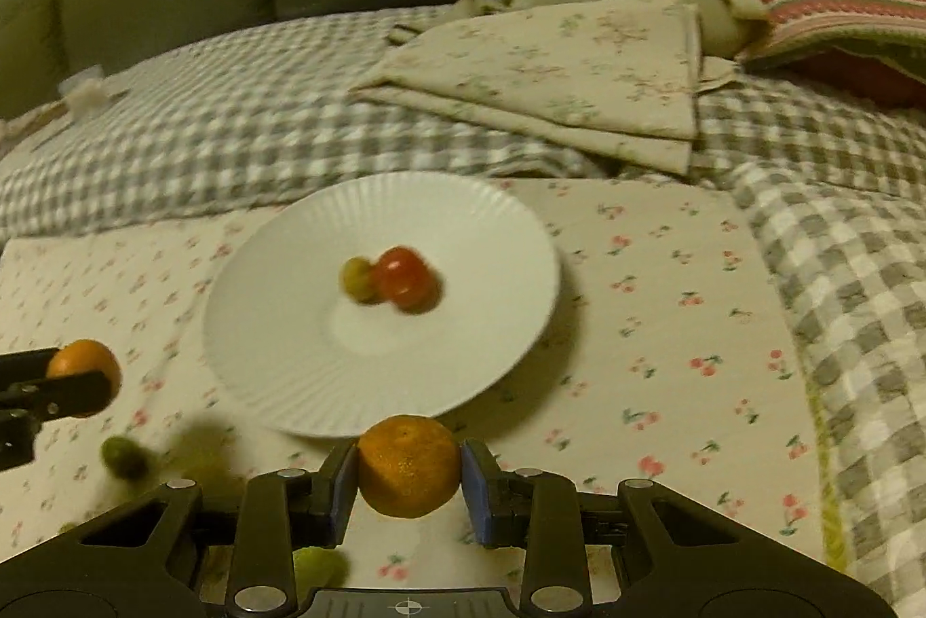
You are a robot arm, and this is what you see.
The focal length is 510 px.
1. To crop the light green fruit at (320, 568) out of the photo while keeping the yellowish fruit at (410, 461), which edge should you trim from: top or bottom?
bottom
2. If the robot collected items in top-down order as shown in the photo, which of the red tomato at (403, 280) or the yellowish fruit at (410, 461) would be collected later?
the yellowish fruit
3. By the rule that equal-sized things look smaller with distance, which of two equal-sized objects at these positions would seem largest, the light green fruit at (320, 568) or the yellowish fruit at (410, 461)?
the yellowish fruit
4. Of the two upright gridlines in a rule-of-thirds overlay, which one, left or right, is more distant from the white plate at (316, 363)?
right
5. If the goal is to get the white plate at (316, 363) farther from the photo's vertical midline, should I tap its right or left side?
right
6. Suppose the image is mirrored top-to-bottom; is the red tomato at (403, 280) then positioned higher in it than the light green fruit at (320, 568)?
no
